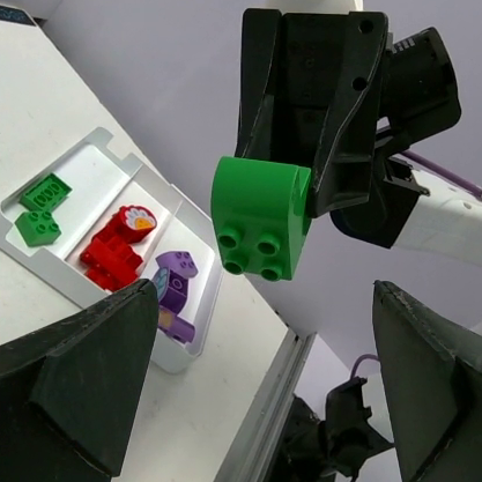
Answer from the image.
Measure the sideways offset of the purple lego located at (176, 327) from the jaws. Answer in inches. Answer: 4.4 inches left.
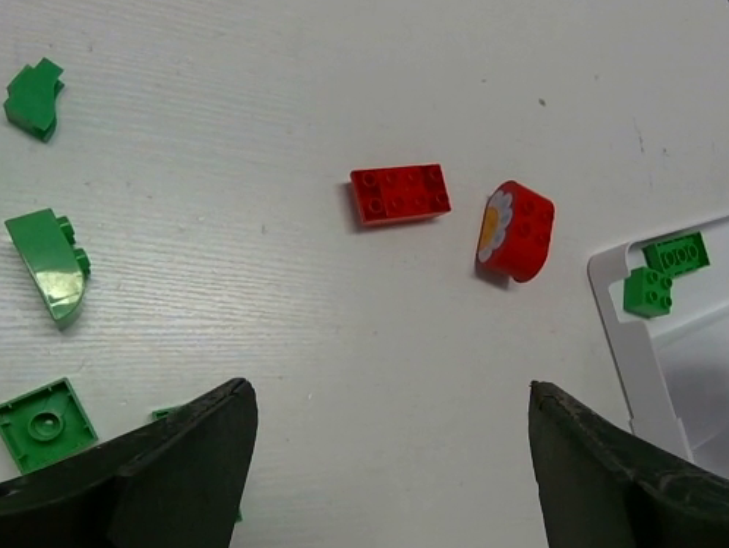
Measure the sideways offset of the white tray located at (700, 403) from the jaws. Answer in inches. Answer: 9.8 inches right.
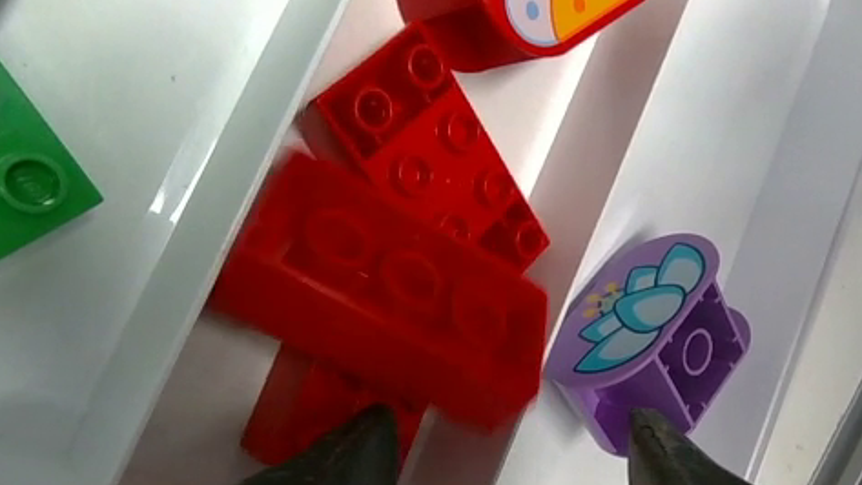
Measure the sideways offset of the red lego located at (358, 281) from the jaws. Answer in inches. Answer: 1.2 inches left.
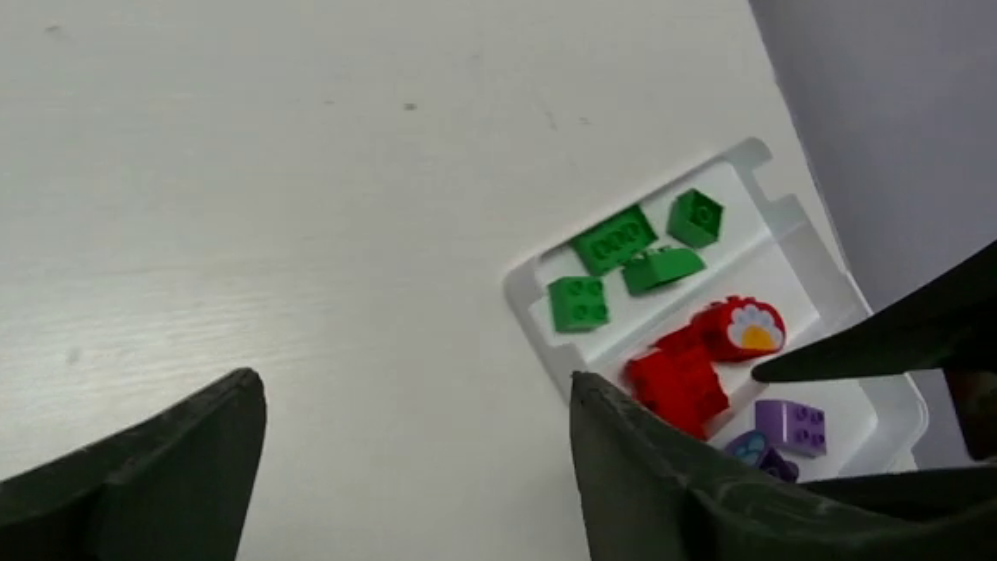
Measure the sideways offset of the small square green lego located at (576, 299) from the jaws. Answer in inches. Answer: 3.6 inches right.
